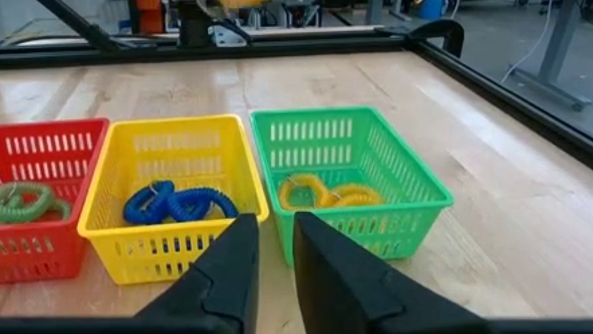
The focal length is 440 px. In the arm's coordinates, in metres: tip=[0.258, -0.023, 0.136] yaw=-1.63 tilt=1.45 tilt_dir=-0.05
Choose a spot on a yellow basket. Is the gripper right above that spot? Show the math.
Yellow basket: pixel (191, 152)
Spot straight below the gripper: below the image
Error right in the image ≈ -0.051 m
Error up in the image ≈ 0.250 m
Image right, in the arm's axes = (cos(yaw), sin(yaw)) = (cos(-1.63), sin(-1.63)) = (-0.059, -0.998)
Image up, in the arm's axes = (-sin(yaw), cos(yaw)) = (0.998, -0.059)
Move = error right * image right + error up * image up = -0.051 * (-0.059, -0.998) + 0.250 * (0.998, -0.059) = (0.253, 0.036) m
Goal = tip + move = (0.258, -0.023) + (0.253, 0.036) = (0.511, 0.013) m
Length of the move = sqrt(0.253^2 + 0.036^2) = 0.256 m
Lined up (within 0.02 m)? 0.256 >= 0.02, so no
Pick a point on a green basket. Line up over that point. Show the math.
Green basket: pixel (340, 144)
Spot straight below the gripper: below the image
Error right in the image ≈ 0.082 m
Error up in the image ≈ 0.263 m
Image right, in the arm's axes = (cos(yaw), sin(yaw)) = (cos(-1.63), sin(-1.63)) = (-0.059, -0.998)
Image up, in the arm's axes = (-sin(yaw), cos(yaw)) = (0.998, -0.059)
Move = error right * image right + error up * image up = 0.082 * (-0.059, -0.998) + 0.263 * (0.998, -0.059) = (0.258, -0.097) m
Goal = tip + move = (0.258, -0.023) + (0.258, -0.097) = (0.516, -0.120) m
Length of the move = sqrt(0.258^2 + (-0.097)^2) = 0.276 m
Lined up already (within 0.02 m)? 0.276 >= 0.02, so no
